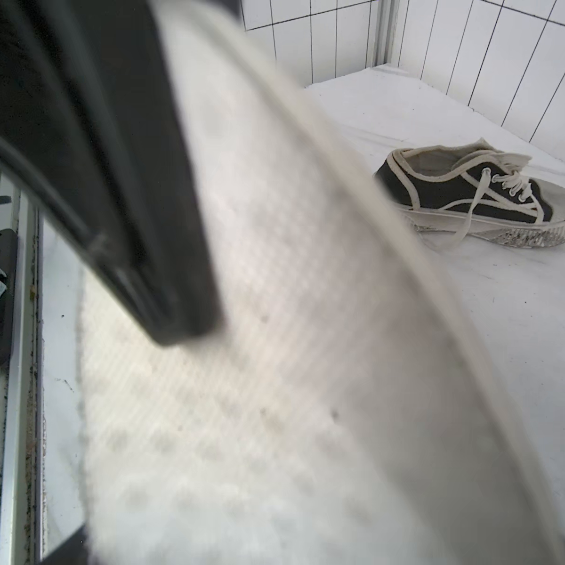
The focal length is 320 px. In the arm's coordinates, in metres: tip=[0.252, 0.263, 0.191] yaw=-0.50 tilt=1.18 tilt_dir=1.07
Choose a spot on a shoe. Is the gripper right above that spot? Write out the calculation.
Shoe: pixel (482, 196)
Spot straight below the gripper: (311, 529)
Gap right in the picture ≈ 0.178 m
Gap up in the picture ≈ 0.265 m
Picture right, in the arm's axes = (cos(yaw), sin(yaw)) = (cos(-0.50), sin(-0.50)) = (0.878, -0.479)
Picture up, in the arm's axes = (-sin(yaw), cos(yaw)) = (0.479, 0.878)
Move = gap right · picture right + gap up · picture up = 0.178 · (0.878, -0.479) + 0.265 · (0.479, 0.878) = (0.283, 0.147) m
Target = tip + move = (0.252, 0.263) + (0.283, 0.147) = (0.535, 0.410) m
Distance to move = √(0.283² + 0.147²) = 0.319 m
Lined up (within 0.02 m)? 0.319 ≥ 0.02, so no
